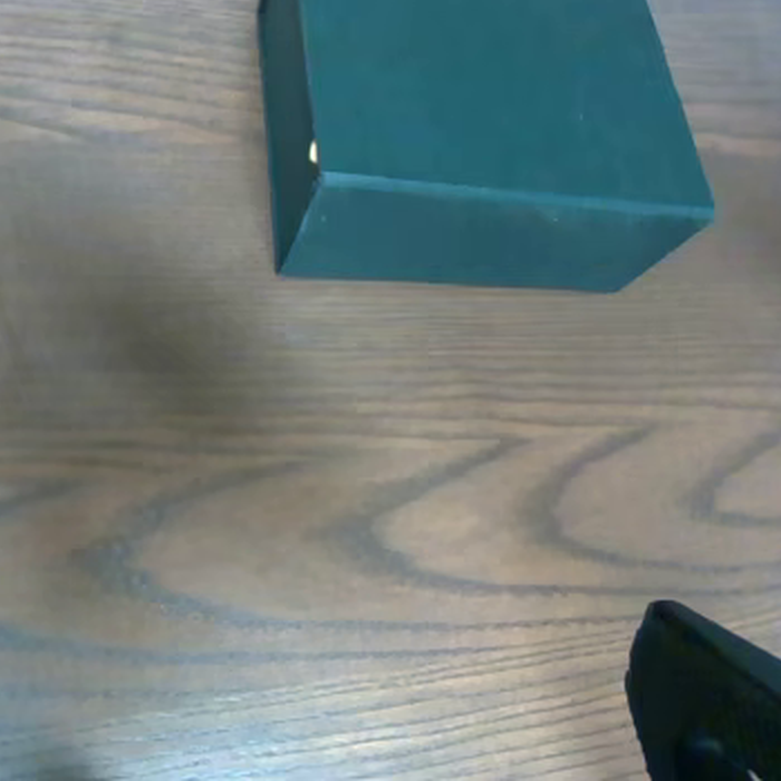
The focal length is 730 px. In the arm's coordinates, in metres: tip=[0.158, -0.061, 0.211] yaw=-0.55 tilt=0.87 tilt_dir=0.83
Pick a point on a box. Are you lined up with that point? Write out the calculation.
Box: pixel (487, 164)
Going straight down, the gripper lands at: (162, 666)
Gap right in the picture ≈ 0.119 m
Gap up in the picture ≈ 0.207 m
Picture right, in the arm's axes = (cos(yaw), sin(yaw)) = (cos(-0.55), sin(-0.55)) = (0.853, -0.523)
Picture up, in the arm's axes = (-sin(yaw), cos(yaw)) = (0.523, 0.853)
Move = gap right * picture right + gap up * picture up = 0.119 * (0.853, -0.523) + 0.207 * (0.523, 0.853) = (0.210, 0.114) m
Target = tip + move = (0.158, -0.061) + (0.210, 0.114) = (0.368, 0.053) m
Length of the move = sqrt(0.210^2 + 0.114^2) = 0.239 m
Lined up (within 0.02 m)? 0.239 >= 0.02, so no
